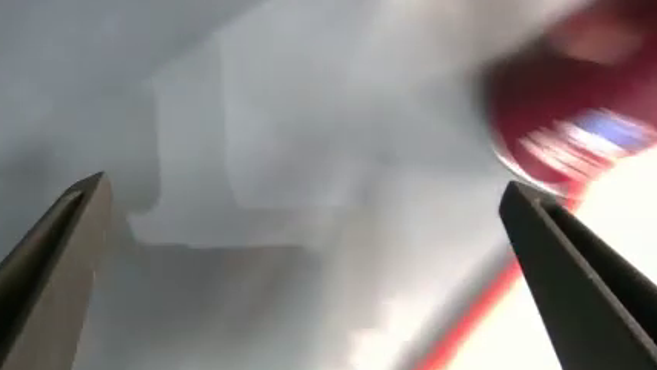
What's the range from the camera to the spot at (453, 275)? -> The spot at (453, 275) sits about 19.9 cm away.
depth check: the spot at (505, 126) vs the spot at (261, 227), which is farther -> The spot at (505, 126) sits farther back.
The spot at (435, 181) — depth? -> That's 20.9 cm.
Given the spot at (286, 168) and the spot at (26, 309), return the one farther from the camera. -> The spot at (286, 168) is further.
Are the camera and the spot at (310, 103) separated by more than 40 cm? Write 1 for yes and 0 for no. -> 0
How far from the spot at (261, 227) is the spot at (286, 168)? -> approx 2.6 cm
